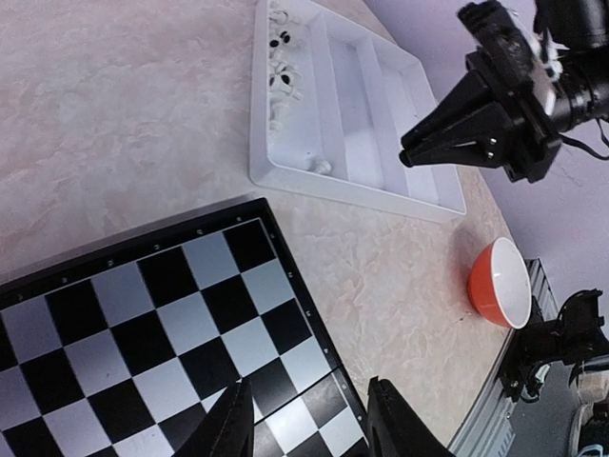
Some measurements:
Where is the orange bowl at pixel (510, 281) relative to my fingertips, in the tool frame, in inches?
Right by 11.0 inches / down by 5.9 inches / forward by 10.3 inches.

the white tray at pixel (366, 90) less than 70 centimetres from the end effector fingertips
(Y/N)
Y.

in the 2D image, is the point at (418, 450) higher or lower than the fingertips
Lower.

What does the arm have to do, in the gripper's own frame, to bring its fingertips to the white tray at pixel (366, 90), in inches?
Right by 3.2 inches / up by 2.7 inches / forward by 15.1 inches.

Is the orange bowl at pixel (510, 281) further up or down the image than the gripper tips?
Up.

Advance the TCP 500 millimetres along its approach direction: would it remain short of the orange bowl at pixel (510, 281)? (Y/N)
N.

